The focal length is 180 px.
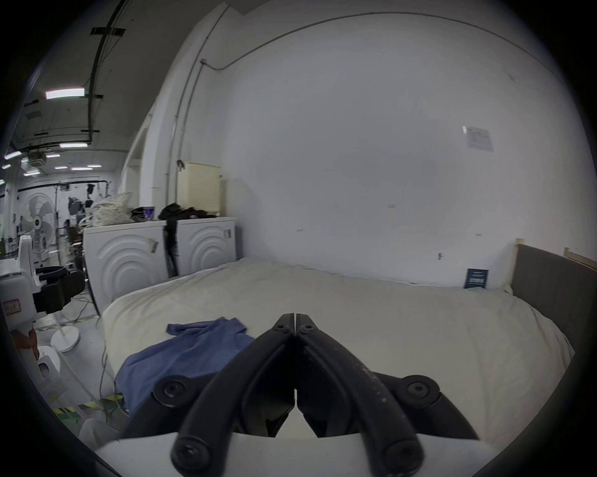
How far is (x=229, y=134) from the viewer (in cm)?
163.5

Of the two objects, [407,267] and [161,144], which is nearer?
[407,267]

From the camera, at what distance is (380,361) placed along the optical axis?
36.6cm

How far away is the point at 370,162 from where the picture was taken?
40.26 inches

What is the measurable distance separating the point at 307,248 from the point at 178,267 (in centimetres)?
96.9

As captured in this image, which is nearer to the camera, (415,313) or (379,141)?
(415,313)

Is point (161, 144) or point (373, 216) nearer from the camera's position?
point (373, 216)

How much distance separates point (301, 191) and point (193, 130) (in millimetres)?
1797

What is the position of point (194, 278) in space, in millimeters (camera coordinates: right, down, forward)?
(-608, 227, 899)

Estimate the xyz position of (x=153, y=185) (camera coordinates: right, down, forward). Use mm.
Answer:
(-1605, -594, 1469)

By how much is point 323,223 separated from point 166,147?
198.0cm

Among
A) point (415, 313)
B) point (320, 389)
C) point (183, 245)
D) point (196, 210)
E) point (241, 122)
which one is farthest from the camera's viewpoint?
point (241, 122)

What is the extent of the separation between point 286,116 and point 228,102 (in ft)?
3.392

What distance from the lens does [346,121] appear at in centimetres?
105.0

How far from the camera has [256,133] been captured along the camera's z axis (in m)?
1.453

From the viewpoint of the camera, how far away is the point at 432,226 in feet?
2.864

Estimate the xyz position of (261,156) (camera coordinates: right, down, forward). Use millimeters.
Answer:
(-336, -739, 1451)

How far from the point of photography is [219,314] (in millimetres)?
582

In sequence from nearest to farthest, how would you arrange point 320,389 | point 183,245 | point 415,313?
point 320,389
point 415,313
point 183,245

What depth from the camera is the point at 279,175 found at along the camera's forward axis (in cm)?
137.6

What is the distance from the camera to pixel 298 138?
4.108 feet

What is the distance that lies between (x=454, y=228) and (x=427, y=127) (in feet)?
2.185

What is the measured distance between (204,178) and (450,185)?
1916mm
